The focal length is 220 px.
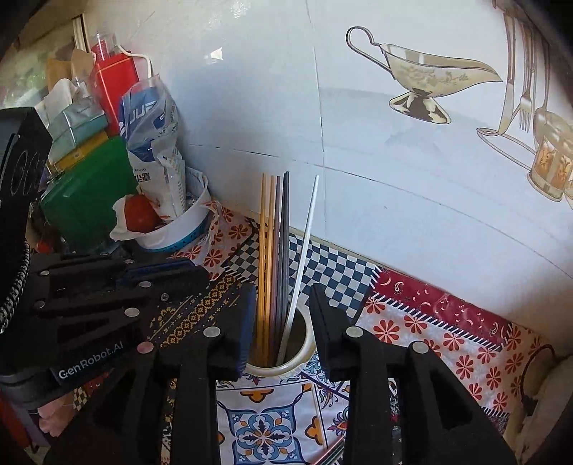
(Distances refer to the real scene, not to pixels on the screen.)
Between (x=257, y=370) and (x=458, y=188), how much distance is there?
10.05 inches

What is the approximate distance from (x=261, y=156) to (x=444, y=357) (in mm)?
389

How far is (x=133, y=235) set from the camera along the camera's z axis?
1.066 ft

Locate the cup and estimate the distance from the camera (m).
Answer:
(308, 345), 0.190 m

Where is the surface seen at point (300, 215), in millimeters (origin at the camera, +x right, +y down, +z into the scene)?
(31, -32, 334)

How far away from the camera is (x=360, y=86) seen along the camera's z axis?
0.507 ft

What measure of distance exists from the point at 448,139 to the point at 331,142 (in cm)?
12.4

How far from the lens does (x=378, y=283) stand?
0.29m

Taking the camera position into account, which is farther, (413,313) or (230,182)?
(230,182)

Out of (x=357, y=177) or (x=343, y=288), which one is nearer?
(x=357, y=177)

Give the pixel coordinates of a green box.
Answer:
(86, 190)

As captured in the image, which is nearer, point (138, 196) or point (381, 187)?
point (381, 187)

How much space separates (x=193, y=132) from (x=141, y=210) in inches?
6.74

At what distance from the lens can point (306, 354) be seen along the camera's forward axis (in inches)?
7.26

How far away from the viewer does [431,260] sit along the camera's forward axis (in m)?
0.23

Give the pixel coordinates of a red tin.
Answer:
[115, 86]

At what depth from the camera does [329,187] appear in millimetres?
263

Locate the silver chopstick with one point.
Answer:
[304,243]

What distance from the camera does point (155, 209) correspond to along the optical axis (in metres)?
0.33

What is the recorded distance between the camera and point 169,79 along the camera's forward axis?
0.28m

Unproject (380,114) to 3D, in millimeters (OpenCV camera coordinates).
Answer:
(91, -110, 163)
